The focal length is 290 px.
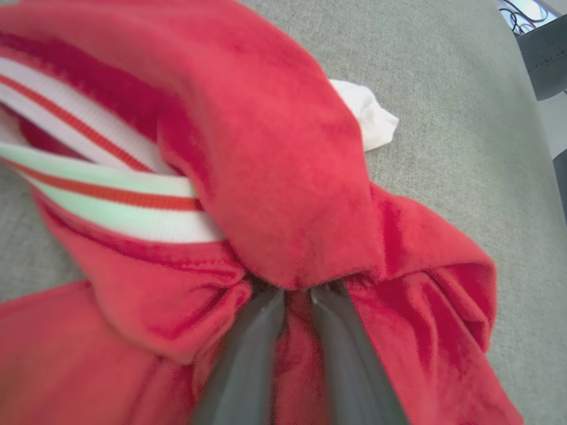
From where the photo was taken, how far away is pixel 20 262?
75mm

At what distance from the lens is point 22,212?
0.079m

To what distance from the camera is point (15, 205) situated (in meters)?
0.079

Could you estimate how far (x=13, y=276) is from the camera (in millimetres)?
75
